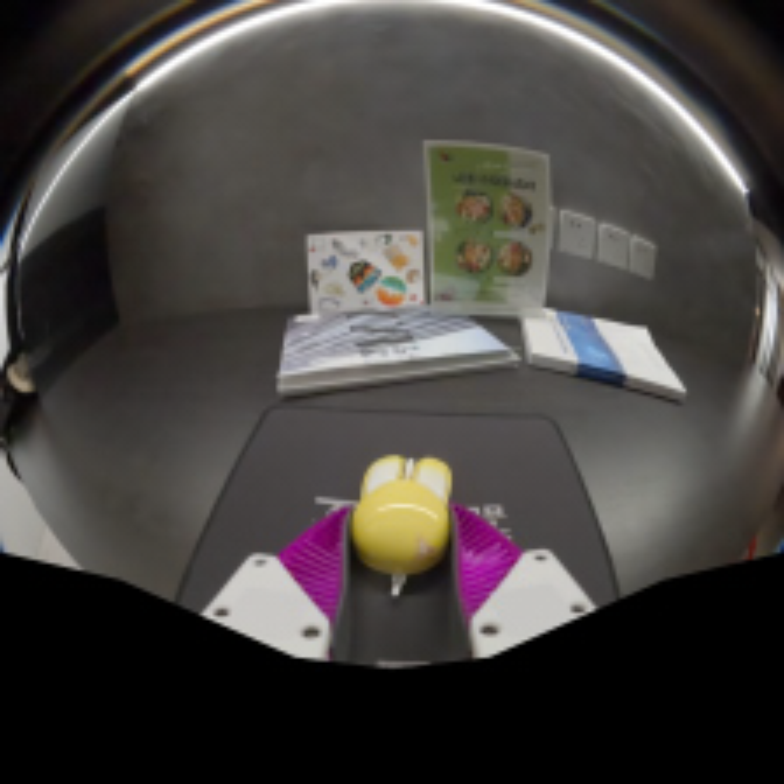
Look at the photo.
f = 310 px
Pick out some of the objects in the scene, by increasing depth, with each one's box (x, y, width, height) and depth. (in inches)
1. black mouse pad: [178, 406, 438, 259]; 9.5 in
2. white book: [276, 308, 246, 88]; 15.6 in
3. green menu sign: [424, 140, 126, 175]; 16.1 in
4. white book: [522, 308, 164, 91]; 16.2 in
5. white wall socket: [598, 224, 32, 46]; 18.2 in
6. white wall socket: [560, 210, 35, 49]; 18.3 in
7. white book: [308, 231, 119, 81]; 20.4 in

